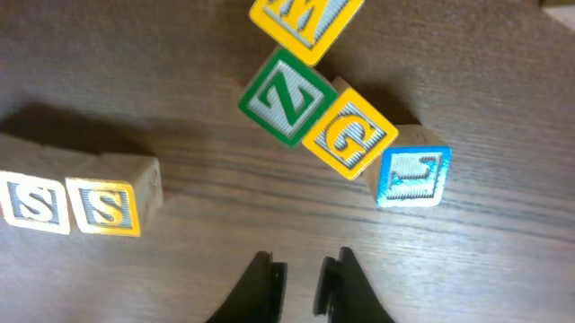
Compared to the blue-faced cube at 406,175, is the N-and-P block at 290,95 more to the left or to the right in this photo?
=> left
Is the N-and-P block at 290,95 too wide to fit between the fingers when they open to 5 cm?
=> no
vertically in the picture, does the N-and-P block at 290,95 go down or up to reach the blue-faced cube at 406,175?
=> down
